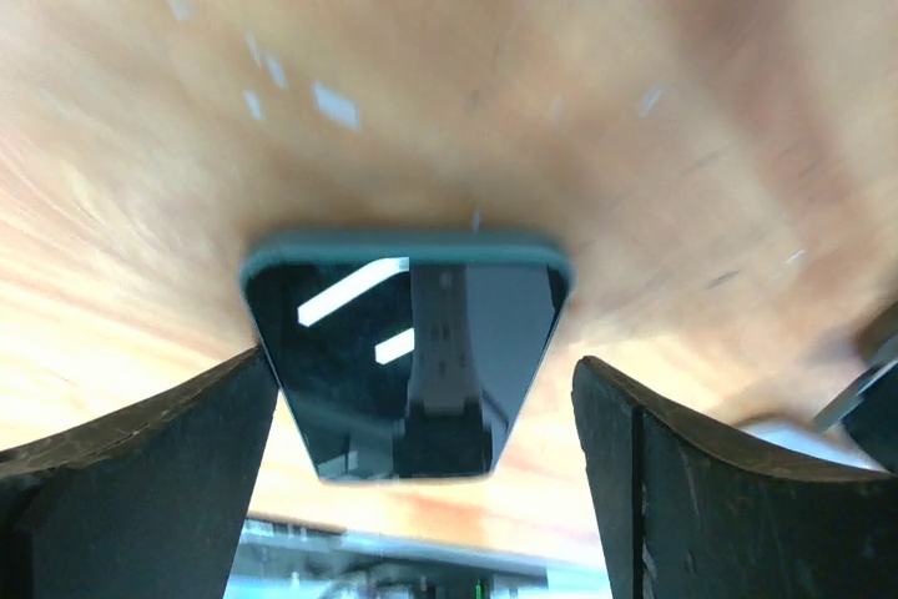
### My fingers vs the phone: how far apart, left to right, in cm?
Left: 0.3 cm

